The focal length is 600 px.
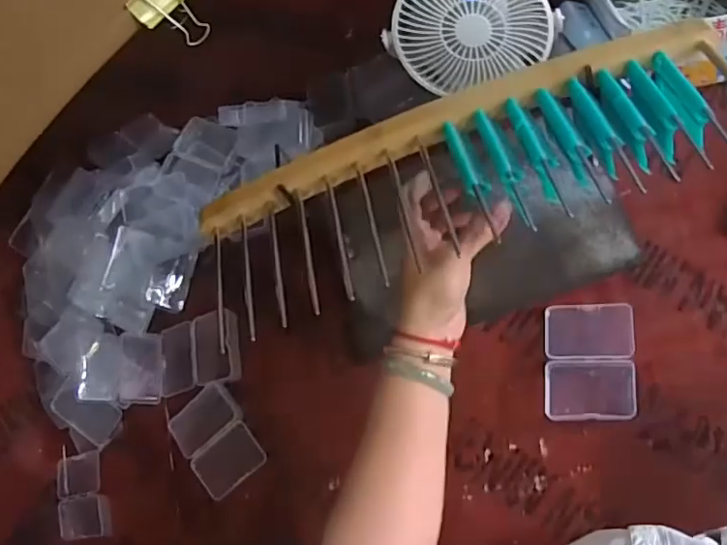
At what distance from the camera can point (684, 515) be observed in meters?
0.434

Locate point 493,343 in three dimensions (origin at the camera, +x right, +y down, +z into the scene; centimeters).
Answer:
(12.3, 6.6, 55.0)

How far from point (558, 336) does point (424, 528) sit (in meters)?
0.216

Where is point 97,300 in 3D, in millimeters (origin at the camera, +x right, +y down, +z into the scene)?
(-321, 24, 670)

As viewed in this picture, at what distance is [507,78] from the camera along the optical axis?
47.7 centimetres

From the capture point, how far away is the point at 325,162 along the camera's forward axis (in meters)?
0.505

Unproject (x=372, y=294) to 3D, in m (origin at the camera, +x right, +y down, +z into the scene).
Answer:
(0.009, 0.023, 0.603)

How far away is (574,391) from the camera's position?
513 millimetres

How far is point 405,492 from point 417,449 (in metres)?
0.033

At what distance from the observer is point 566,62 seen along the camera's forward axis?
0.464 m

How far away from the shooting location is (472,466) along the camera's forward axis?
0.519m

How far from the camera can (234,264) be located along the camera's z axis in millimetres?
702

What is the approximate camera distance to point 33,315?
64.7 centimetres

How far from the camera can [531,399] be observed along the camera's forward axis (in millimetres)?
517

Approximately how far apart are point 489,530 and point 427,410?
15.8 centimetres

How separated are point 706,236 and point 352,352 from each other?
37.4 centimetres

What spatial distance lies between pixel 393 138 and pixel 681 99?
0.241 metres

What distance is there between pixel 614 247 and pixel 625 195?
0.061 m
